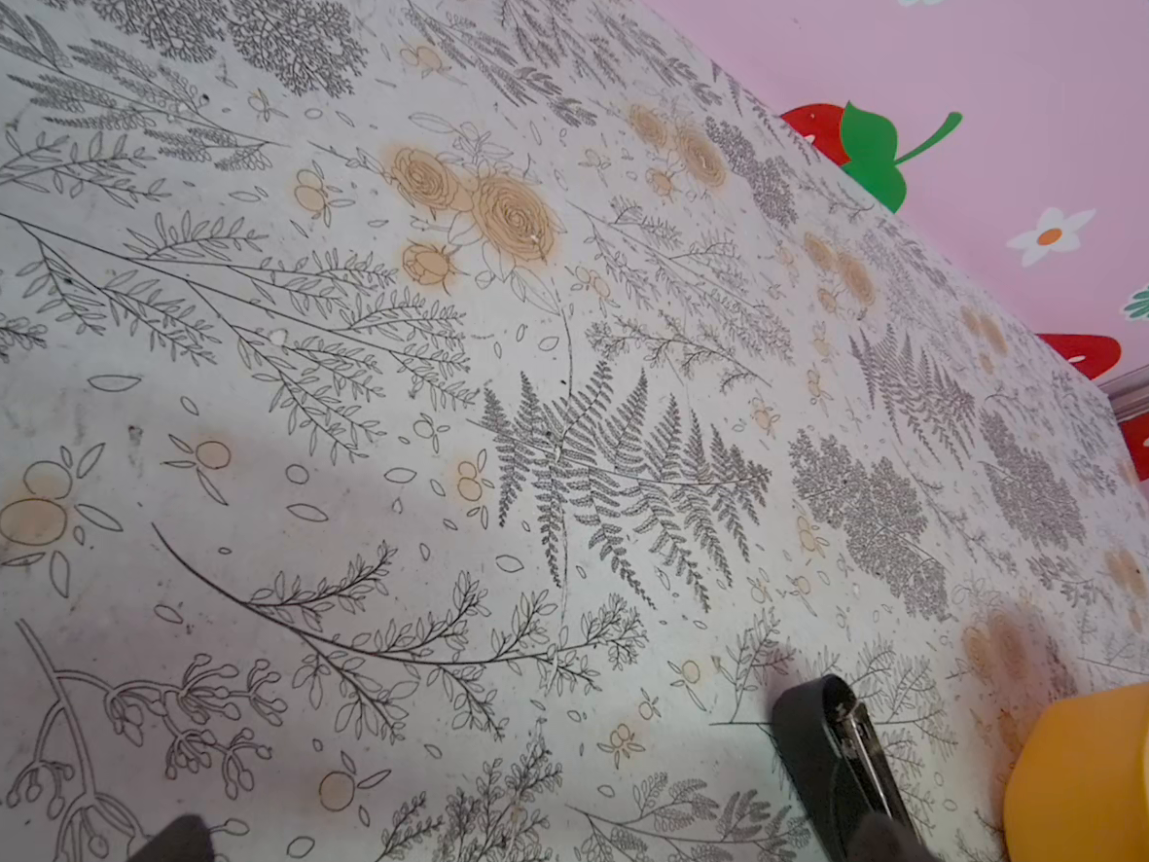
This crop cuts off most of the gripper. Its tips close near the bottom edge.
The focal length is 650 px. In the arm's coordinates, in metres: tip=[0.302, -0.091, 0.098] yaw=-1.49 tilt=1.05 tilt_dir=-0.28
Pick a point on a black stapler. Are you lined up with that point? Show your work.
Black stapler: pixel (833, 753)
Going straight down, the gripper lands at: (339, 852)
Offset right in the picture ≈ 0.171 m
Offset up in the picture ≈ 0.026 m
Picture right, in the arm's axes = (cos(yaw), sin(yaw)) = (cos(-1.49), sin(-1.49)) = (0.081, -0.997)
Picture up, in the arm's axes = (-sin(yaw), cos(yaw)) = (0.997, 0.081)
Move = offset right × picture right + offset up × picture up = 0.171 × (0.081, -0.997) + 0.026 × (0.997, 0.081) = (0.040, -0.168) m
Goal = tip + move = (0.302, -0.091) + (0.040, -0.168) = (0.342, -0.259) m
Length of the move = √(0.040² + (-0.168)²) = 0.173 m
Lined up (within 0.02 m)? 0.173 ≥ 0.02, so no
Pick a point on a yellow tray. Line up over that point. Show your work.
Yellow tray: pixel (1146, 855)
Going straight down, the gripper lands at: (339, 852)
Offset right in the picture ≈ 0.309 m
Offset up in the picture ≈ -0.006 m
Picture right, in the arm's axes = (cos(yaw), sin(yaw)) = (cos(-1.49), sin(-1.49)) = (0.081, -0.997)
Picture up, in the arm's axes = (-sin(yaw), cos(yaw)) = (0.997, 0.081)
Move = offset right × picture right + offset up × picture up = 0.309 × (0.081, -0.997) + (-0.006) × (0.997, 0.081) = (0.019, -0.309) m
Goal = tip + move = (0.302, -0.091) + (0.019, -0.309) = (0.321, -0.400) m
Length of the move = √(0.019² + (-0.309)²) = 0.310 m
Lined up to begin with (within 0.02 m)? 0.310 ≥ 0.02, so no
